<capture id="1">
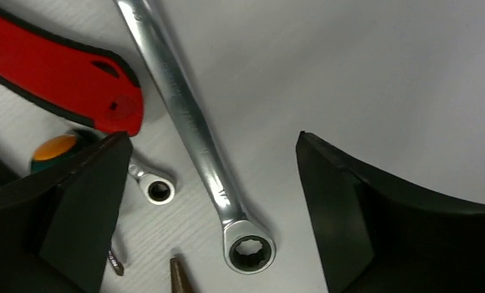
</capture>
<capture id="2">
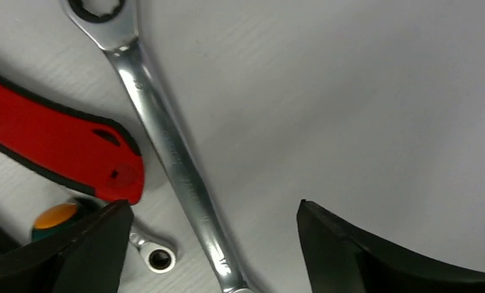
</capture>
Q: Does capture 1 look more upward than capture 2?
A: No.
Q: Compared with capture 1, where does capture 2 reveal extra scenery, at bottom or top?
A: Top.
